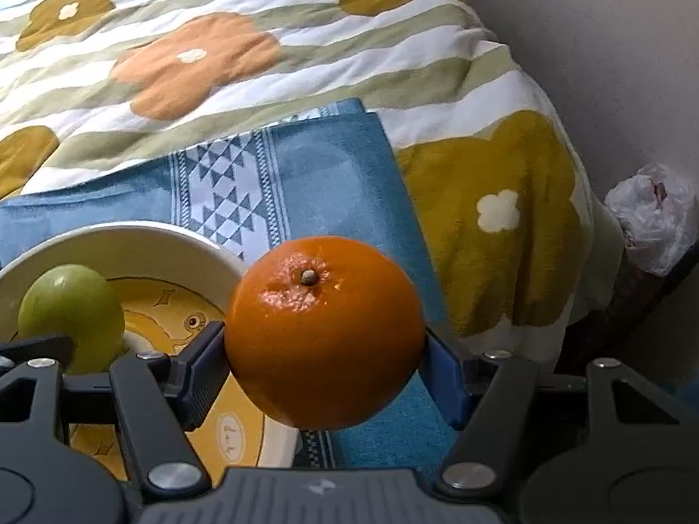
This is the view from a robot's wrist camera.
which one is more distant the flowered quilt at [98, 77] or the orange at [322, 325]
The flowered quilt.

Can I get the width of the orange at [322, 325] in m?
0.05 m.

